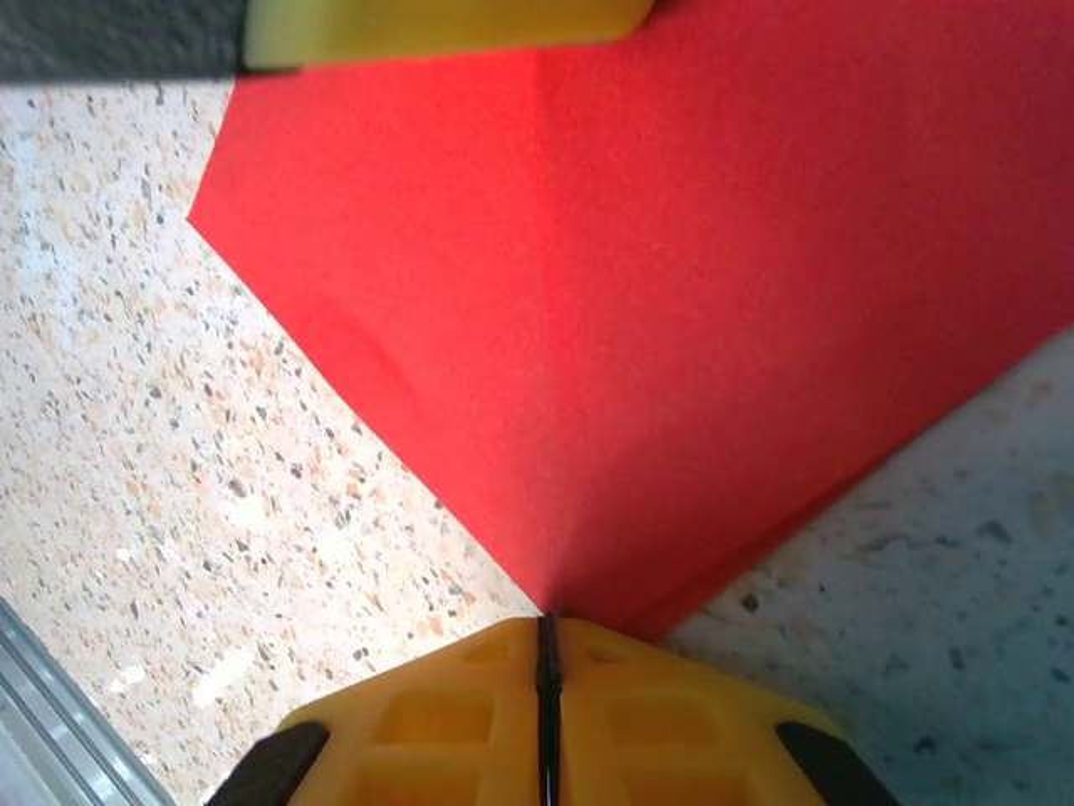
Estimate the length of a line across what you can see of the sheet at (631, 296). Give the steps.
Real size: about 6.9 cm
Edges: (631, 36), (631, 630)
Size in pixels = 630 - 36 = 594 px
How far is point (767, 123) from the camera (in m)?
0.06
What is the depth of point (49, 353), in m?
0.16
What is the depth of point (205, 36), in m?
0.04
